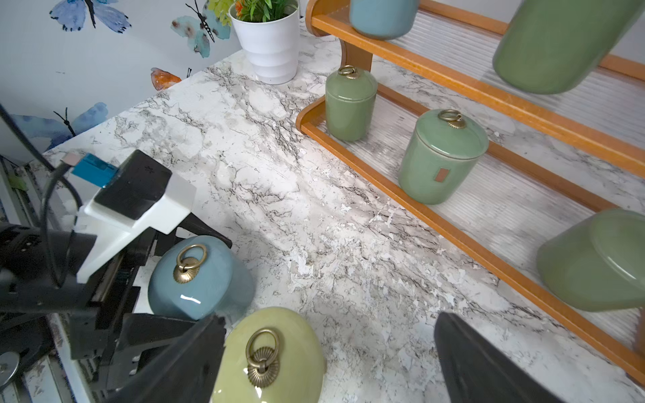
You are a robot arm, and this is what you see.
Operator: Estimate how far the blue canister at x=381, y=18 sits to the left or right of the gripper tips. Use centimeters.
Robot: 5.7cm to the right
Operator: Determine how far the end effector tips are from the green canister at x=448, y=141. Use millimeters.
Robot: approximately 224mm
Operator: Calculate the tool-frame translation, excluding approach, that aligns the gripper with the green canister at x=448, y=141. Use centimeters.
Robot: 13.1cm to the right / 3.2cm up
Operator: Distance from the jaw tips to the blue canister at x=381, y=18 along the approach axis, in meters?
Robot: approximately 0.222m
